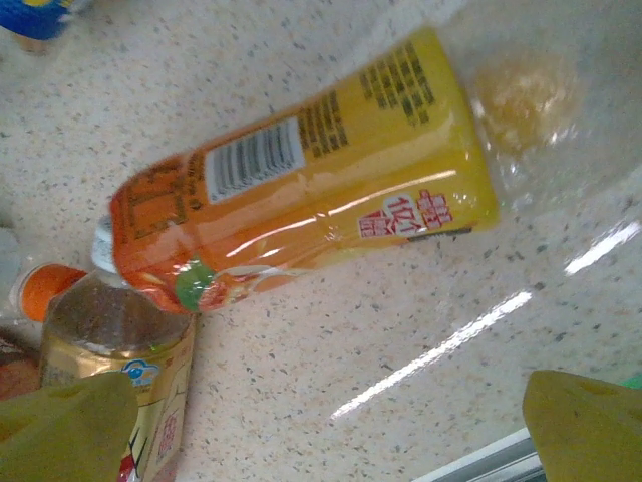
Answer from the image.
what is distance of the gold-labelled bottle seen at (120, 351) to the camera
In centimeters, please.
15.9
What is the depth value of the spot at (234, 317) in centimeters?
20.4
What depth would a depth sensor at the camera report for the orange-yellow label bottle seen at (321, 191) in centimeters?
11.0
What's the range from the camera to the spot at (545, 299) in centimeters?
15.6
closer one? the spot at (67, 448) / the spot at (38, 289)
spot at (67, 448)
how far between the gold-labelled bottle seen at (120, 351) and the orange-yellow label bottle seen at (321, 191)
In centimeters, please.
11.2
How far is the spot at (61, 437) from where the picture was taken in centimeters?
6.9
